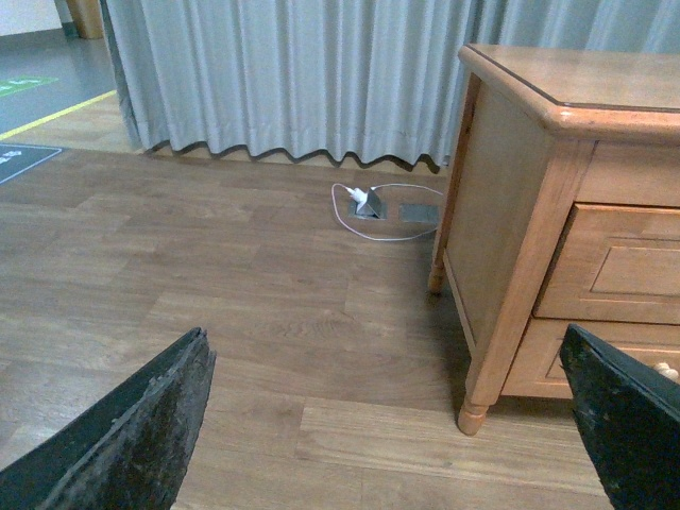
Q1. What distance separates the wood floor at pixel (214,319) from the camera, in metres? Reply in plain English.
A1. From the viewpoint of this photo, the wood floor at pixel (214,319) is 0.902 m away.

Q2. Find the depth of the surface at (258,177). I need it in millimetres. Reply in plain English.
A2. Along the camera's viewing axis, the surface at (258,177) is 1501 mm out.

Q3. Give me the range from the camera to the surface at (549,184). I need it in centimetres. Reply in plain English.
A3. The distance between the lens and the surface at (549,184) is 40.9 cm.

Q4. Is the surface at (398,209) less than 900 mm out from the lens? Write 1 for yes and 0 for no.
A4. 0

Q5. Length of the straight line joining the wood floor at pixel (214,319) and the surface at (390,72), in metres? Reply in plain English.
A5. The wood floor at pixel (214,319) and the surface at (390,72) sit about 1.024 m from each other.

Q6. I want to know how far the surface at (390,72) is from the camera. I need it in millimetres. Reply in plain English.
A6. Looking through the camera, the surface at (390,72) is about 1428 mm away.

